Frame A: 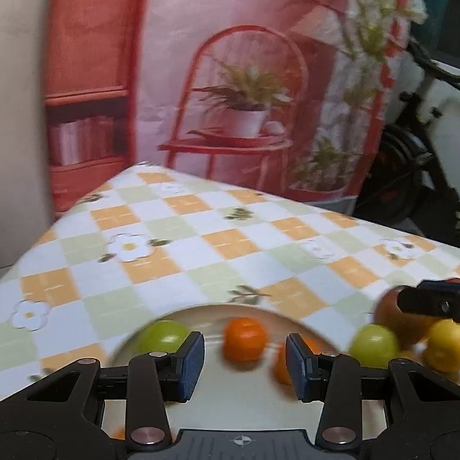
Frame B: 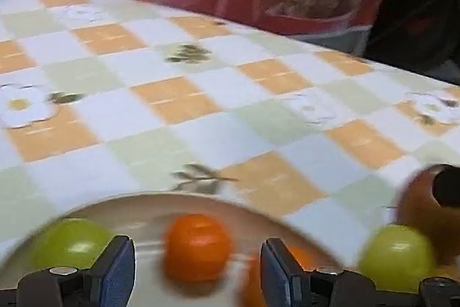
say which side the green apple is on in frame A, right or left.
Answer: Right.
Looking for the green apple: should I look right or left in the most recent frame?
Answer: Right.
